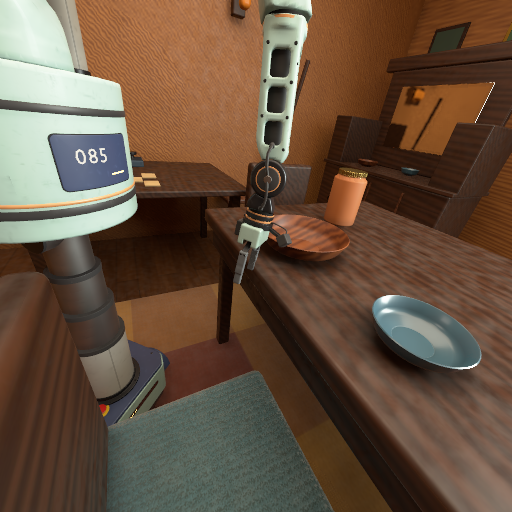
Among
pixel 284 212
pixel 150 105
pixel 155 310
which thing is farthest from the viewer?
pixel 150 105

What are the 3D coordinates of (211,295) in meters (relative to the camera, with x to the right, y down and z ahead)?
(-0.312, 0.277, 1.653)

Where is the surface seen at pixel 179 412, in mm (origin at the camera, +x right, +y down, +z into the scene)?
(-197, 403, 608)

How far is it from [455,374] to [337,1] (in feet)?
9.725

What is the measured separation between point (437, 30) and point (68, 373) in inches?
147.98

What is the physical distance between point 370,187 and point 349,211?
1.285m

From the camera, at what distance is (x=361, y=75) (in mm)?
2508

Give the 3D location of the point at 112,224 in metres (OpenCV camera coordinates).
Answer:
(-0.300, -0.066, 0.494)

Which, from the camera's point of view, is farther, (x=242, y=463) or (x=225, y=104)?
(x=225, y=104)

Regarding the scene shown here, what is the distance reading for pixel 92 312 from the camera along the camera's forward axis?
2.089 feet

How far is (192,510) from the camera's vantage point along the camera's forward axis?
18.17 inches

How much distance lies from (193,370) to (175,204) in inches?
64.61

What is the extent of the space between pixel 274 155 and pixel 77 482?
1.944ft

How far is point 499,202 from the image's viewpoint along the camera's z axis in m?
2.124

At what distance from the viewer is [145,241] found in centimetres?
224.2

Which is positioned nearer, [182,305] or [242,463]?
[242,463]

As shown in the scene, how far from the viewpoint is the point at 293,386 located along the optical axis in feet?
3.758

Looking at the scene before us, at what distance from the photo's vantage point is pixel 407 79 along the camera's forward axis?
2.059m

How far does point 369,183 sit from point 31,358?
2.265 m

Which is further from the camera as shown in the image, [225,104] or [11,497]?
[225,104]

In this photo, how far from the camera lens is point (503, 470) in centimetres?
30.3

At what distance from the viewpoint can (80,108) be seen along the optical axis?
14.90 inches

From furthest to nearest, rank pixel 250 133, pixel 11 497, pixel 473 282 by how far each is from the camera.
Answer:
1. pixel 250 133
2. pixel 473 282
3. pixel 11 497
